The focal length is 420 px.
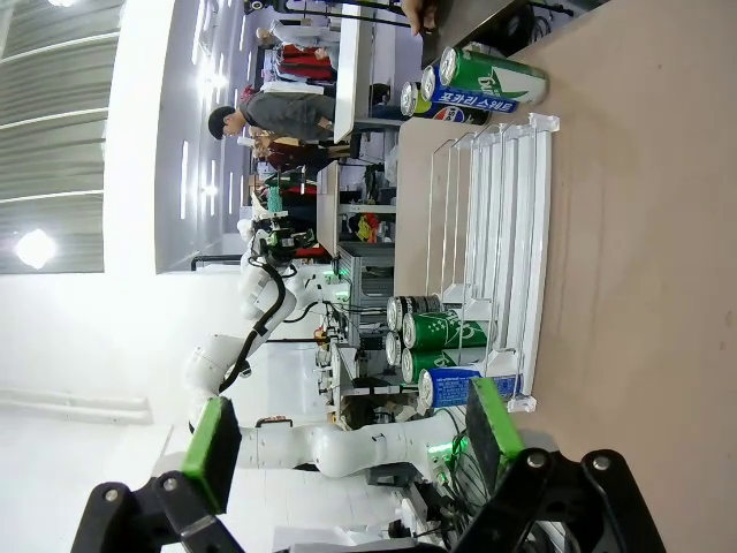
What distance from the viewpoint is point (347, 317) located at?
111.57 inches

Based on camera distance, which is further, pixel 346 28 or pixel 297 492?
pixel 297 492

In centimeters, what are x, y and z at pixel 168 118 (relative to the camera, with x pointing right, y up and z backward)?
(-217.1, 180.9, -388.2)

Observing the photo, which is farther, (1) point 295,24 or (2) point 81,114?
(1) point 295,24

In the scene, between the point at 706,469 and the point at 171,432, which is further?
the point at 171,432

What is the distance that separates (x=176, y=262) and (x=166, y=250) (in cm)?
35.0

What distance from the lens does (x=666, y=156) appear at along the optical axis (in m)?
0.296

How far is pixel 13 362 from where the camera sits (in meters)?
3.487

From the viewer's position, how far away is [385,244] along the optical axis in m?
3.254

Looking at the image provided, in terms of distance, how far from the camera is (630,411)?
344mm

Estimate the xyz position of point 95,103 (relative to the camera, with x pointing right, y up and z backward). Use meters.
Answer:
(-2.931, 1.950, -3.458)

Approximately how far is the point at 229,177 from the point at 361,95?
5.065m

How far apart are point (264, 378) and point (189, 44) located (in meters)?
3.907

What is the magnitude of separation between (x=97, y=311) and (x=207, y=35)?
12.047 ft

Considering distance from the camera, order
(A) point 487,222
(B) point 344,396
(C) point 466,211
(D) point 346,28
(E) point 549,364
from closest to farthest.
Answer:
(E) point 549,364 → (A) point 487,222 → (C) point 466,211 → (D) point 346,28 → (B) point 344,396

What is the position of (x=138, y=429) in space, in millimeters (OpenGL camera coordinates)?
(-2476, -1518, -3813)

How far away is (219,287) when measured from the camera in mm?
4072

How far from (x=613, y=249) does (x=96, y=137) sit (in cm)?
469.7

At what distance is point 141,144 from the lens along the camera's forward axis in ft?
11.948

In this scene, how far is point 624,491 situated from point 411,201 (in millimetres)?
976

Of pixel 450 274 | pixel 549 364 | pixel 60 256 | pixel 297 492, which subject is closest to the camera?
pixel 549 364

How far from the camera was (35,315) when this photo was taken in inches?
139.38

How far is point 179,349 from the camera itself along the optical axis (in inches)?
158.11
